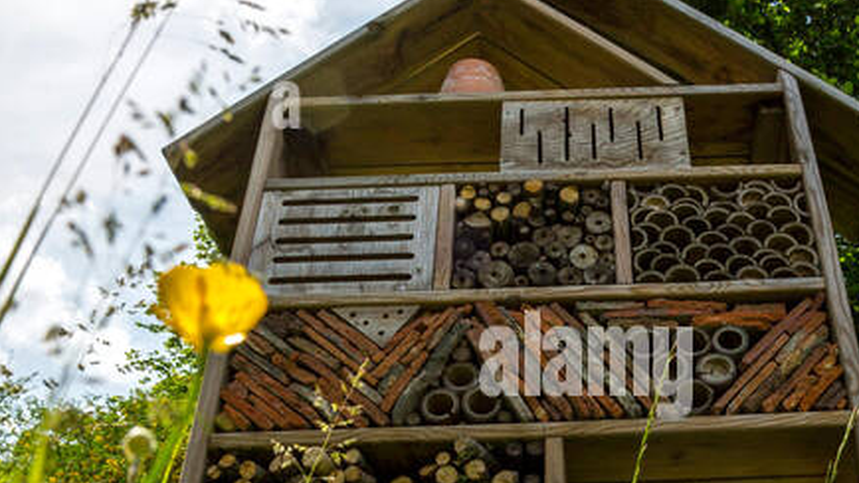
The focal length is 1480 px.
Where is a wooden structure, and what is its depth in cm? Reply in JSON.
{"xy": [527, 392], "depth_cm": 183.9}
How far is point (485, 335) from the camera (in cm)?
186.5
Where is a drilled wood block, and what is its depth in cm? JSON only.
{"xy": [594, 133], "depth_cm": 217.7}
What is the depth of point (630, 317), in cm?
189.5
